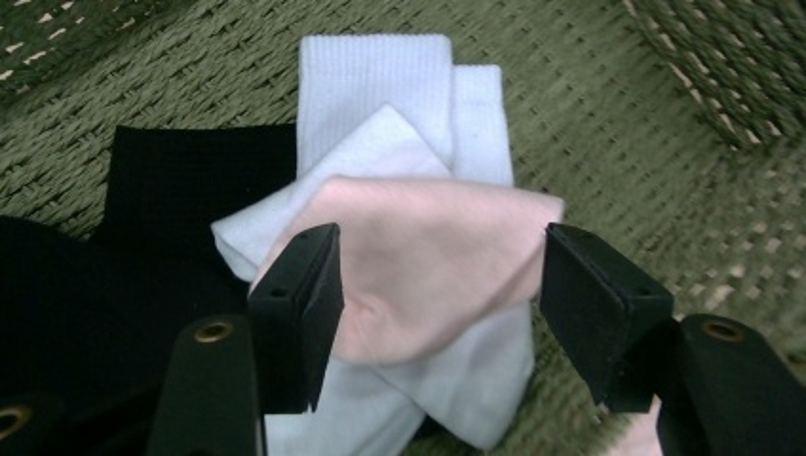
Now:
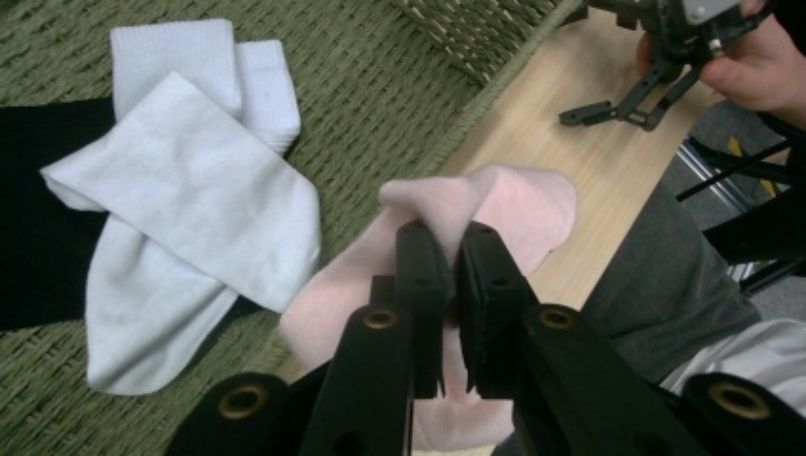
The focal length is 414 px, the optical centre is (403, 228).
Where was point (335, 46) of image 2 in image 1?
[557, 78]
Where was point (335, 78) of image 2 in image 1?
[554, 121]
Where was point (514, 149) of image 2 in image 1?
hidden
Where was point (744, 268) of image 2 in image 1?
out of view
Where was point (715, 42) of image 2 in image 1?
out of view
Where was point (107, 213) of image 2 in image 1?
hidden
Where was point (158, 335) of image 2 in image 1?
out of view
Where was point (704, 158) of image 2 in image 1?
out of view
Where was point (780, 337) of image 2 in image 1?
out of view
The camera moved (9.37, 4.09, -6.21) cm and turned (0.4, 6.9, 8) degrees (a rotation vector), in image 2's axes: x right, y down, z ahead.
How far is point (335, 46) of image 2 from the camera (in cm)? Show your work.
Match in image 1: (557, 78)
Lens distortion: small
Without the rotation = (557, 78) rotated by (-0.4, -6.9, -8) degrees = (481, 70)
Parallax in x = 481 - 335 = 146 px
Pixels from centre = 481 - 403 = 78 px
Depth = (focal length * move right - pixels from centre * move ahead) / parallax = (414 * 9.37 - 78 * (-6.21)) / 146 = (3879.18 - (-484.38)) / 146 = 4363.56 / 146 = 29.9 cm
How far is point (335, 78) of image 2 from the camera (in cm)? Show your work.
Match in image 1: (554, 121)
Lens distortion: small
Without the rotation = (554, 121) rotated by (-0.4, -6.9, -8) degrees = (484, 112)
Parallax in x = 484 - 335 = 149 px
Pixels from centre = 484 - 403 = 81 px
Depth = (focal length * move right - pixels from centre * move ahead) / parallax = (414 * 9.37 - 81 * (-6.21)) / 149 = (3879.18 - (-503.01)) / 149 = 4382.19 / 149 = 29.4 cm
